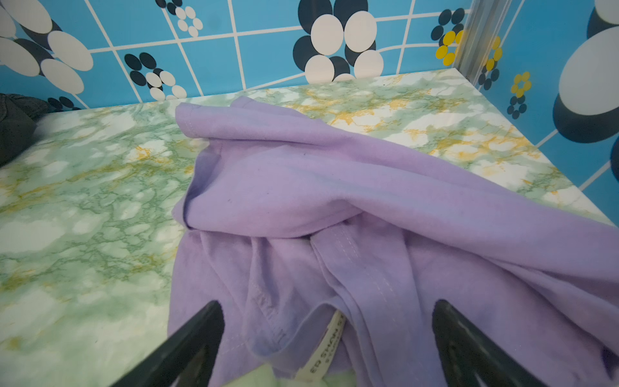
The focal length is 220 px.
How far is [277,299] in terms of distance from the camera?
0.485 feet

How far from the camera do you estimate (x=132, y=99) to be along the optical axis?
1.357 ft

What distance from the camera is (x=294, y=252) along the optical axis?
5.98 inches

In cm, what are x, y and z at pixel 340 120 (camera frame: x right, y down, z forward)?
(2.1, -8.6, 29.9)

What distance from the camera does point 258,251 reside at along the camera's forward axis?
165 millimetres

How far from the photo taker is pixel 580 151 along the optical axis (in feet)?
0.811

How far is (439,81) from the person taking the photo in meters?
0.346

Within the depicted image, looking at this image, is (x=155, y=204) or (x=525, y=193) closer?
(x=525, y=193)

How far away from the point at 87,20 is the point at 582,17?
658 millimetres

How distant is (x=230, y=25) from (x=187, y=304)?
0.378 metres

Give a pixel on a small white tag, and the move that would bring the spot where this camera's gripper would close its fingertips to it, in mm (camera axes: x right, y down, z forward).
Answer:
[329,348], offset (3, 27, 16)

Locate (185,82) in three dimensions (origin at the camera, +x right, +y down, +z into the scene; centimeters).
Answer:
(-26.1, -18.2, 40.1)

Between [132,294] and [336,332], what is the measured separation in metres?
0.173

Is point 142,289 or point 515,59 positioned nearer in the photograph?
point 142,289

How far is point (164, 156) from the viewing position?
279 mm

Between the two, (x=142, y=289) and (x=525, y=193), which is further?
(x=525, y=193)

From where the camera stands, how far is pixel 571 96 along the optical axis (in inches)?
9.98

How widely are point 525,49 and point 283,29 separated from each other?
1.174 feet
